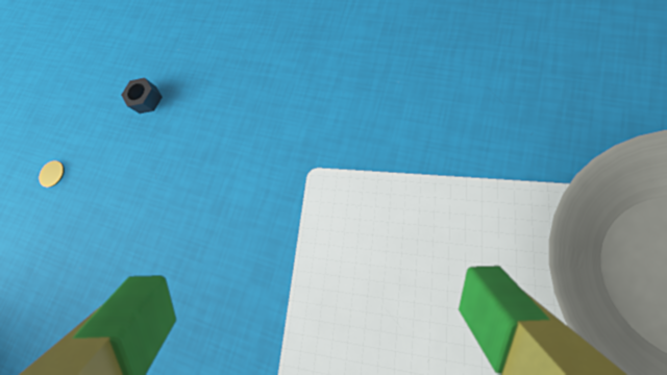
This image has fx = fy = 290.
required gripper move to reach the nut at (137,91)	6.3 inches left, then 1.5 inches up, then 8.6 inches forward
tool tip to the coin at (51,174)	12.1 inches
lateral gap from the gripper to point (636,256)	7.1 inches right
